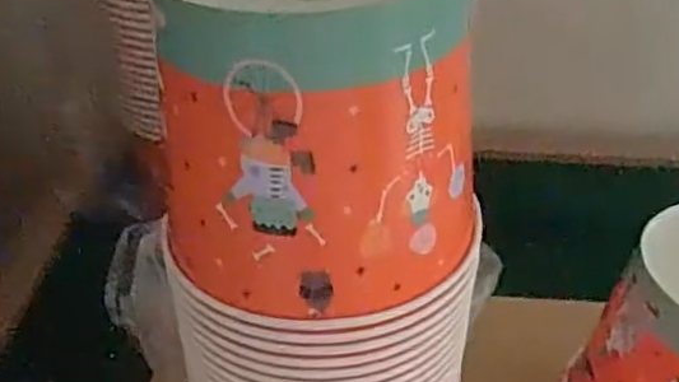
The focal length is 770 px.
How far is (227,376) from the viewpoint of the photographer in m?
0.406

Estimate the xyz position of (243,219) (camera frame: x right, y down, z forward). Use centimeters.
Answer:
(-3.9, 1.3, 31.8)

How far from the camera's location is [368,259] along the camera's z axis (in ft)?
1.063

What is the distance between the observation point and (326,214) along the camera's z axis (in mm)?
311

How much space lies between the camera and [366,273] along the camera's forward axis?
0.327 m

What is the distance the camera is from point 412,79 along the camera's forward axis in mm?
299

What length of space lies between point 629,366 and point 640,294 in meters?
0.046

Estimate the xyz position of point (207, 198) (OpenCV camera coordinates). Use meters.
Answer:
(-0.056, 0.004, 0.327)

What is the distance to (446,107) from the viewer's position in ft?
1.055

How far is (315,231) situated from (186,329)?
127mm

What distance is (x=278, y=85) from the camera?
0.287 metres

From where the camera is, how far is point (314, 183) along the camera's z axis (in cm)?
30.4

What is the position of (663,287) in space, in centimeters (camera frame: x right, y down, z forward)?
(18.2, 5.5, 42.8)

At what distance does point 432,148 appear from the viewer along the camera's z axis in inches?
12.51
